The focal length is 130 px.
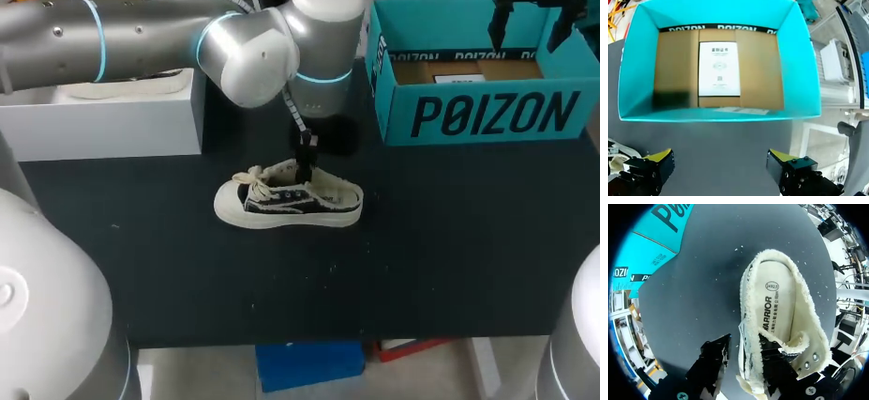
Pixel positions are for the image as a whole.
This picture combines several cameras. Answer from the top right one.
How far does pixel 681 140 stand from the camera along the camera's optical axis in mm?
322

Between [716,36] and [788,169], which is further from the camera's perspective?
[716,36]

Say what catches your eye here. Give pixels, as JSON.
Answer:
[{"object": "shoebox", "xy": [718, 115]}]

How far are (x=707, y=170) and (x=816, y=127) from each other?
44.79 inches

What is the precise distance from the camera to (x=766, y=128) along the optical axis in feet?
1.183

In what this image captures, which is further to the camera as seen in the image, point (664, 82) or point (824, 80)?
point (824, 80)

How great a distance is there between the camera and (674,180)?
0.307 meters

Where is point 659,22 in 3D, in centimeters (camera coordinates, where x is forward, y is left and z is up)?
(27.1, 22.0, 23.2)

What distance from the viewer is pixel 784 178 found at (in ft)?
0.249

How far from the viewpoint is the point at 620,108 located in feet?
0.542

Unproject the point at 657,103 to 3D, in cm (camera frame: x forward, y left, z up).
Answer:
(31.2, 23.3, -1.3)

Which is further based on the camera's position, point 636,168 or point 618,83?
point 618,83

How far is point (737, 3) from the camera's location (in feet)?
0.828

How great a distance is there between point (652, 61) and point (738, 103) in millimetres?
280

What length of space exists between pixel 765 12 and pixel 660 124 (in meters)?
0.436

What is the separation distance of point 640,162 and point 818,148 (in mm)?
1451

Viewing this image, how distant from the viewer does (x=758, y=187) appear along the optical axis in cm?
34.8

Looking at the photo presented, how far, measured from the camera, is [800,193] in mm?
53
